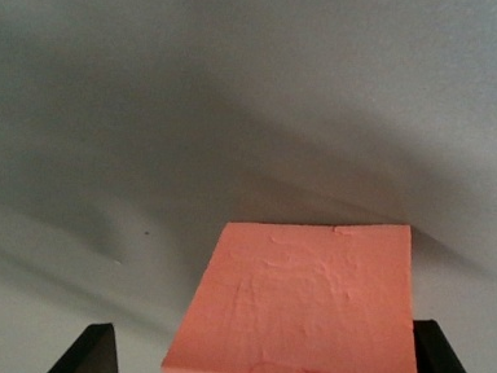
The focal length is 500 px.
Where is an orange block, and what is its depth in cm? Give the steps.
Pixel: (290, 360)
Opposite edges: (174, 341), (412, 341)
Apparent span = 412 - 174 = 238 px
Physical span ≈ 6.3 cm
Distance = focal length * physical span / apparent span = 500 * 6.3 / 238 = 13.2 cm
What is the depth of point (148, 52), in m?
0.15
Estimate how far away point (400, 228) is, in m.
0.17
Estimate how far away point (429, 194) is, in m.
0.16
